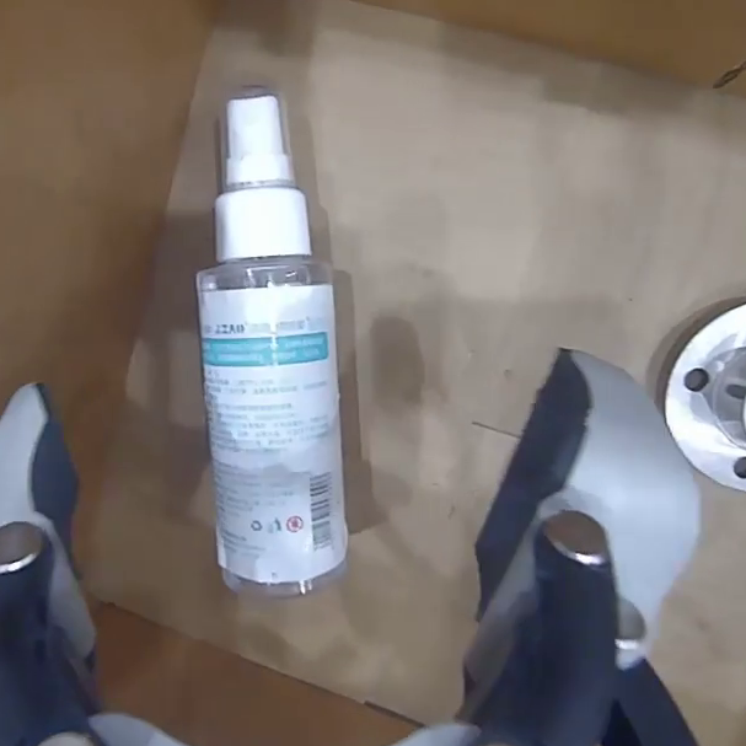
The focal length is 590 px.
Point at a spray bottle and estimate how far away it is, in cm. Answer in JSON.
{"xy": [267, 301], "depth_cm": 15.2}
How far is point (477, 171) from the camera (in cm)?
16.7
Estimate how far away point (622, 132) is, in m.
0.158
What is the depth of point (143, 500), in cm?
20.7
